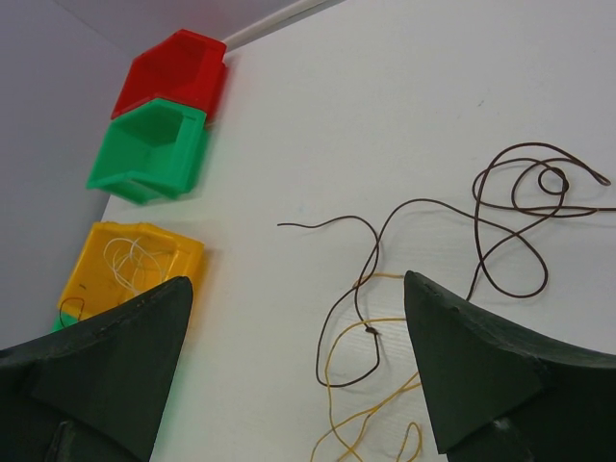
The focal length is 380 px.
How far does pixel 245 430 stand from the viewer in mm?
338

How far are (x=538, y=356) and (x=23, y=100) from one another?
2.551ft

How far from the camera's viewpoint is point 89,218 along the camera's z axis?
689mm

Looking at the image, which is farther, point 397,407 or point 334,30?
point 334,30

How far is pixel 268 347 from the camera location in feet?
1.163

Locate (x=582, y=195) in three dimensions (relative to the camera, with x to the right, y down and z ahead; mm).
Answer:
(175, -24, 241)

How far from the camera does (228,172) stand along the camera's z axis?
1.610ft

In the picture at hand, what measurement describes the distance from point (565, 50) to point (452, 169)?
0.117 meters

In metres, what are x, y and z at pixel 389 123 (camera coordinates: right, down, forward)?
(0.075, -0.103, 0.357)

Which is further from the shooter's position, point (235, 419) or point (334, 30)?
point (334, 30)

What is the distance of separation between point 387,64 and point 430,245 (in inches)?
8.09

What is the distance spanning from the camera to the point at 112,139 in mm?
590

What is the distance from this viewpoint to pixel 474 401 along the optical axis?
8.6 cm

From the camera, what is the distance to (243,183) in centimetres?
46.4

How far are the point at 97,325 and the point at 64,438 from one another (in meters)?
0.027

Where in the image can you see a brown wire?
(510, 207)

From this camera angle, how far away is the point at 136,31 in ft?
2.209

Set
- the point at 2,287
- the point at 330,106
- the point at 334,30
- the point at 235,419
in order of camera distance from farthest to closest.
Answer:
the point at 2,287
the point at 334,30
the point at 330,106
the point at 235,419

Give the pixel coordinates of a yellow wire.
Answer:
[372,411]
